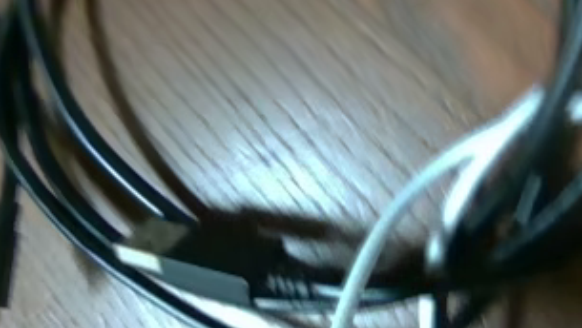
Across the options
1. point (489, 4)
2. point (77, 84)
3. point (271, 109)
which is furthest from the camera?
point (77, 84)

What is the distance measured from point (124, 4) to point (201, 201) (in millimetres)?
48

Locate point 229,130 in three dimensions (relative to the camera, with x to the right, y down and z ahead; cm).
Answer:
(-1.3, -0.7, 13.7)

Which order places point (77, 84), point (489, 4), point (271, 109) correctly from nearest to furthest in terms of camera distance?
point (489, 4) → point (271, 109) → point (77, 84)

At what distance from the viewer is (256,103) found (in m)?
0.13

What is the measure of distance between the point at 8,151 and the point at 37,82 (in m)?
0.02

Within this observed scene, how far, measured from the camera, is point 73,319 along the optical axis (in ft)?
0.54

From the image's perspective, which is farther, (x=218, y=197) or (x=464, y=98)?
(x=218, y=197)

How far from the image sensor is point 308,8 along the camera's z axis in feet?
0.41

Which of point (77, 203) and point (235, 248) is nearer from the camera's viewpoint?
point (235, 248)

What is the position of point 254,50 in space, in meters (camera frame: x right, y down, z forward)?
(-0.007, -0.024, 0.132)

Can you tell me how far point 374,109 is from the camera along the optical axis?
0.12 meters

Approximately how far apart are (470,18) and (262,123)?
4.7cm

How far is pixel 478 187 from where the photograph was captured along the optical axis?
108 mm

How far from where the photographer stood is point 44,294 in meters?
0.17

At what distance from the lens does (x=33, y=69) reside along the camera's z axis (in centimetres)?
15.6

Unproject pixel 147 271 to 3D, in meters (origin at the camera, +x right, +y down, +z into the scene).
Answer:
(-0.029, 0.022, 0.127)

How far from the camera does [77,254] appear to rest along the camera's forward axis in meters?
0.16

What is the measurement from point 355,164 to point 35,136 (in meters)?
0.08

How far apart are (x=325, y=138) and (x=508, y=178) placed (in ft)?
0.13

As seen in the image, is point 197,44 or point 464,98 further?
point 197,44

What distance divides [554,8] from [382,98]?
1.35 inches

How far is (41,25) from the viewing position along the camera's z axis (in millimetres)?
150
